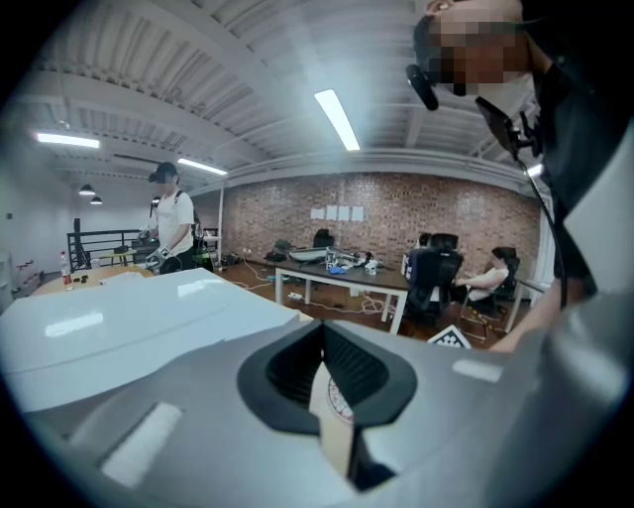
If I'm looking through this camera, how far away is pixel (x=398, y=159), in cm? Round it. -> About 228 cm.
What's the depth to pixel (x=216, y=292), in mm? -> About 216 mm.
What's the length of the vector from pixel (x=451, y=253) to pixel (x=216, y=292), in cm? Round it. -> About 173 cm.
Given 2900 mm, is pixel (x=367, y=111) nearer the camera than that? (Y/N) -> Y.
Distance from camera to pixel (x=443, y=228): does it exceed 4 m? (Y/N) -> N.
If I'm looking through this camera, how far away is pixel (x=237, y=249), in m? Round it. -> About 4.17 m.
